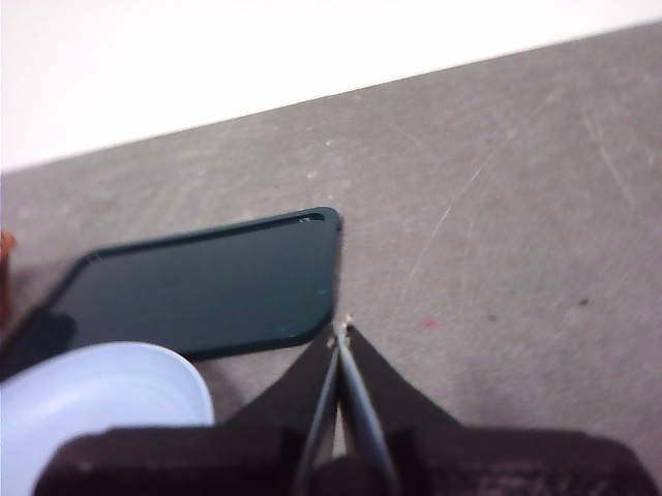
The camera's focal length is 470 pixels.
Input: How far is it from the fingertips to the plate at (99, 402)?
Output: 24.1 centimetres from the fingertips.
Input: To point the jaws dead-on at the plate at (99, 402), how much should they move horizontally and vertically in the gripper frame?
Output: Go 15.2 centimetres to the left and 12.7 centimetres down.
